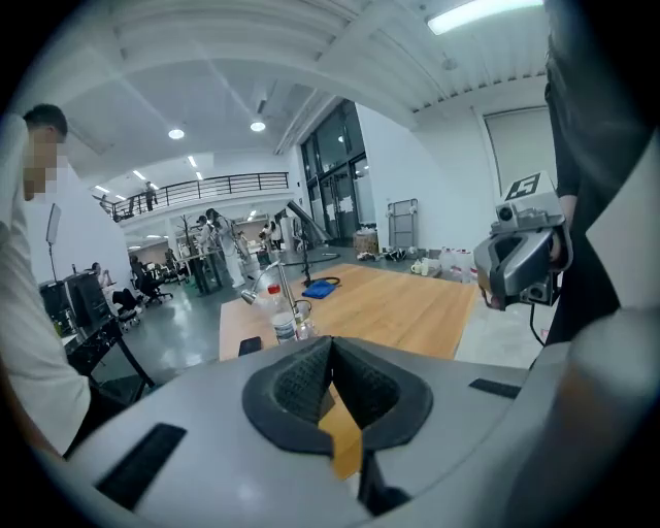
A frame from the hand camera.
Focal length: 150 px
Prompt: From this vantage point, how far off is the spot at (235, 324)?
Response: 0.62 m

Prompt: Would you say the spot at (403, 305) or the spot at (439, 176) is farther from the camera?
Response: the spot at (439, 176)

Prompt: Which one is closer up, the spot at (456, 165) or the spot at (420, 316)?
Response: the spot at (420, 316)

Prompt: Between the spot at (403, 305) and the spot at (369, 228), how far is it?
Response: 3.60 m

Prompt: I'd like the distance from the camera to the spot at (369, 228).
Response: 3.95 m

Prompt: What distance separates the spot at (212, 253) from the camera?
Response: 2.61 m

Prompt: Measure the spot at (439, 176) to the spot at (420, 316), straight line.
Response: 2.75 m

